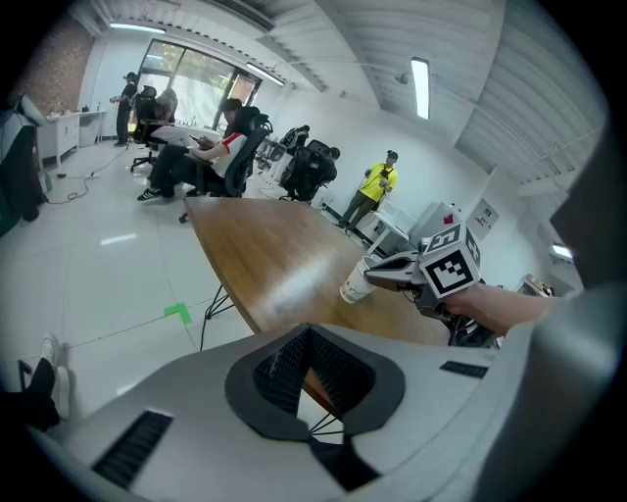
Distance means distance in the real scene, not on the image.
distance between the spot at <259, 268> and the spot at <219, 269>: 8.0 cm
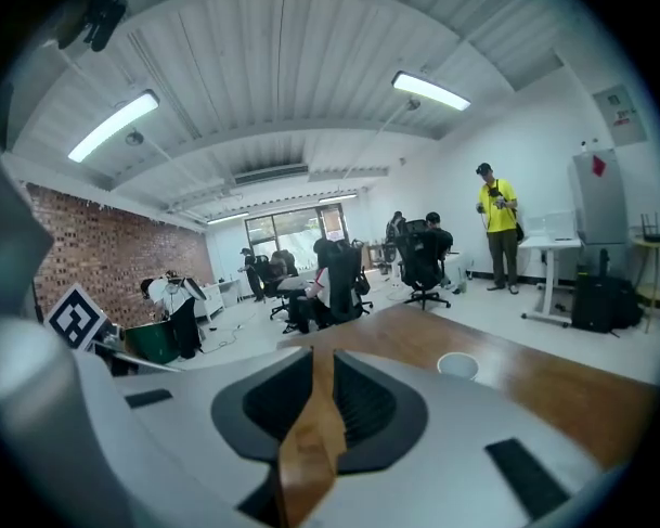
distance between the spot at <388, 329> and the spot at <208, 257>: 560.3 cm
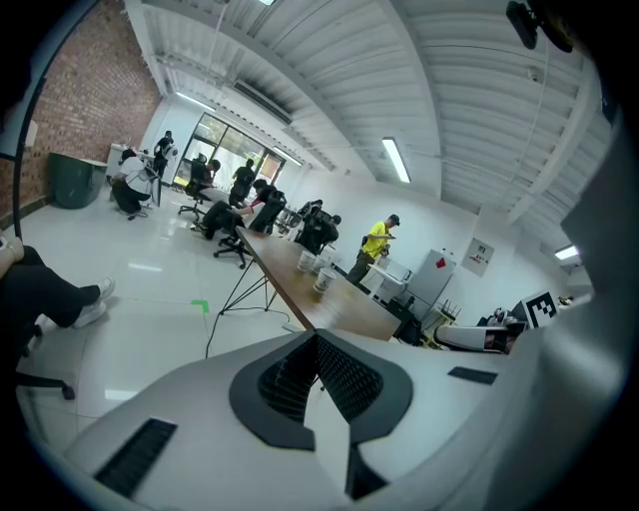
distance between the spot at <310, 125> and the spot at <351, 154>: 128.4 cm
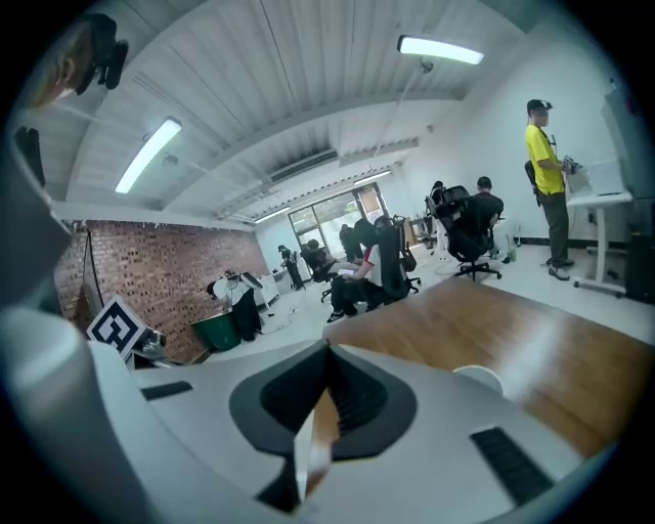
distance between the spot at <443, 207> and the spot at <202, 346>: 408.2 cm
